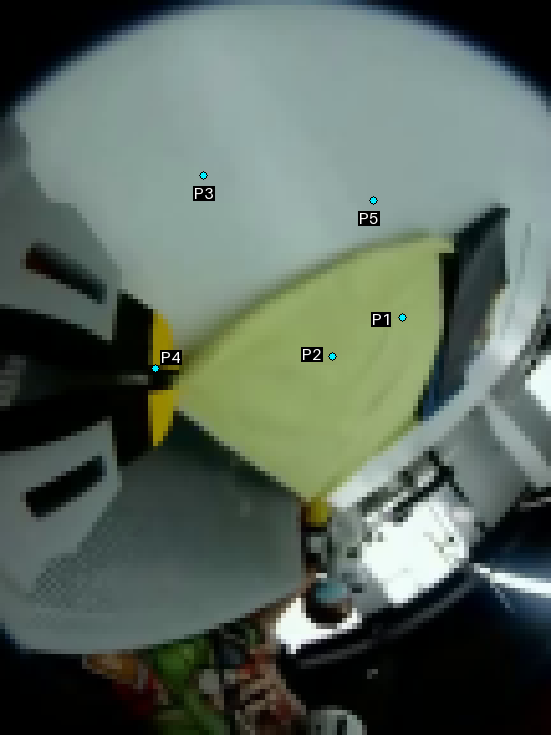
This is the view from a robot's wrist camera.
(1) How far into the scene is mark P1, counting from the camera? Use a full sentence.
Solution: From the viewpoint of this photo, mark P1 is 18.2 cm away.
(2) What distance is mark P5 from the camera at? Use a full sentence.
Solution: Seen from the camera, mark P5 lies at a depth of 11.0 cm.
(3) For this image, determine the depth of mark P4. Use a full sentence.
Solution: The camera is separated from mark P4 by 8.8 cm.
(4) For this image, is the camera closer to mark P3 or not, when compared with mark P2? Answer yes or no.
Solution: Yes.
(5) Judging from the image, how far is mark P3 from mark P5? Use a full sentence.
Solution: The Euclidean distance from mark P3 to mark P5 measures 9.7 cm.
